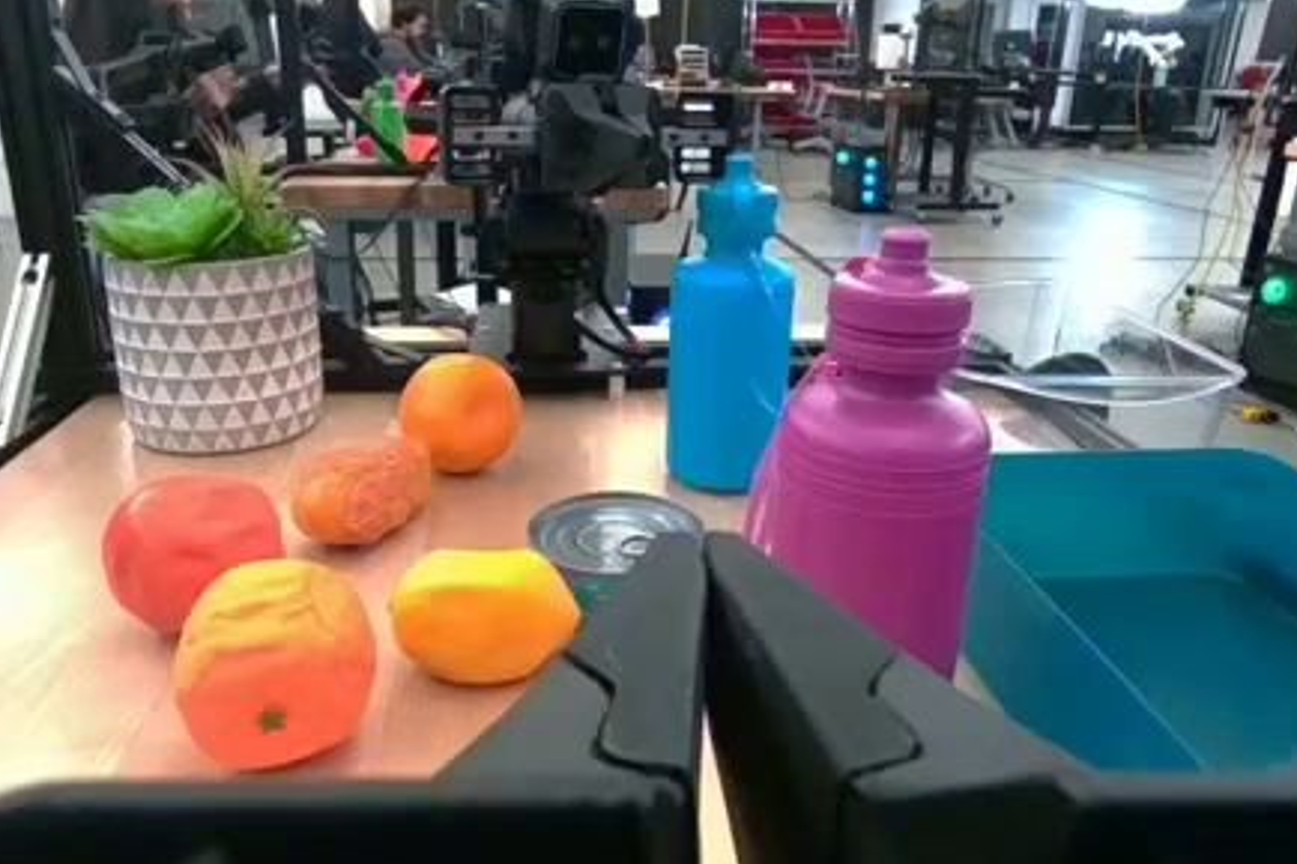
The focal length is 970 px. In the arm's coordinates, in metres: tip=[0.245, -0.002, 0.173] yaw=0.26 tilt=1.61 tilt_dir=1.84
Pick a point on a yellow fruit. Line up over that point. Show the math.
Yellow fruit: pixel (485, 617)
Going straight down, the gripper lands: below the picture
Offset right in the picture ≈ -0.063 m
Offset up in the picture ≈ 0.244 m
Picture right, in the arm's axes = (cos(yaw), sin(yaw)) = (cos(0.26), sin(0.26)) = (0.966, 0.257)
Picture up, in the arm's axes = (-sin(yaw), cos(yaw)) = (-0.257, 0.966)
Move = offset right × picture right + offset up × picture up = -0.063 × (0.966, 0.257) + 0.244 × (-0.257, 0.966) = (-0.124, 0.220) m
New position = tip + move = (0.245, -0.002) + (-0.124, 0.220) = (0.121, 0.218) m
Length of the move = √((-0.124)² + 0.220²) = 0.253 m
Lined up before the move (within 0.02 m)? 0.253 ≥ 0.02, so no
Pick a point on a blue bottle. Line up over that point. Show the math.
Blue bottle: pixel (730, 297)
Going straight down, the gripper lands: below the picture
Offset right in the picture ≈ 0.051 m
Offset up in the picture ≈ 0.442 m
Picture right, in the arm's axes = (cos(yaw), sin(yaw)) = (cos(0.26), sin(0.26)) = (0.966, 0.257)
Picture up, in the arm's axes = (-sin(yaw), cos(yaw)) = (-0.257, 0.966)
Move = offset right × picture right + offset up × picture up = 0.051 × (0.966, 0.257) + 0.442 × (-0.257, 0.966) = (-0.064, 0.440) m
New position = tip + move = (0.245, -0.002) + (-0.064, 0.440) = (0.181, 0.438) m
Length of the move = √((-0.064)² + 0.440²) = 0.445 m
Lined up before the move (within 0.02 m)? 0.445 ≥ 0.02, so no
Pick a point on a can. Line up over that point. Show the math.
Can: pixel (593, 530)
Going straight down, the gripper lands: below the picture
Offset right in the picture ≈ -0.022 m
Offset up in the picture ≈ 0.333 m
Picture right, in the arm's axes = (cos(yaw), sin(yaw)) = (cos(0.26), sin(0.26)) = (0.966, 0.257)
Picture up, in the arm's axes = (-sin(yaw), cos(yaw)) = (-0.257, 0.966)
Move = offset right × picture right + offset up × picture up = -0.022 × (0.966, 0.257) + 0.333 × (-0.257, 0.966) = (-0.107, 0.316) m
New position = tip + move = (0.245, -0.002) + (-0.107, 0.316) = (0.138, 0.314) m
Length of the move = √((-0.107)² + 0.316²) = 0.334 m
Lined up before the move (within 0.02 m)? 0.334 ≥ 0.02, so no
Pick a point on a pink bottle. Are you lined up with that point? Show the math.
Pink bottle: pixel (871, 482)
Going straight down, the gripper lands: below the picture
Offset right in the picture ≈ 0.073 m
Offset up in the picture ≈ 0.197 m
Picture right, in the arm's axes = (cos(yaw), sin(yaw)) = (cos(0.26), sin(0.26)) = (0.966, 0.257)
Picture up, in the arm's axes = (-sin(yaw), cos(yaw)) = (-0.257, 0.966)
Move = offset right × picture right + offset up × picture up = 0.073 × (0.966, 0.257) + 0.197 × (-0.257, 0.966) = (0.020, 0.209) m
New position = tip + move = (0.245, -0.002) + (0.020, 0.209) = (0.265, 0.207) m
Length of the move = √(0.020² + 0.209²) = 0.210 m
Lined up (within 0.02 m)? 0.210 ≥ 0.02, so no
